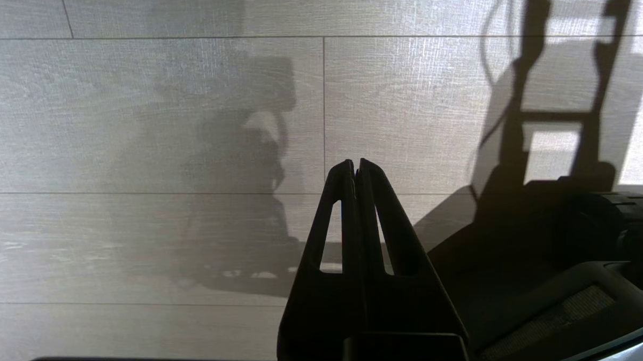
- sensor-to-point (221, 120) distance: 17.0 inches.
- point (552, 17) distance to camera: 14.7 inches.
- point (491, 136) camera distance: 16.8 inches.
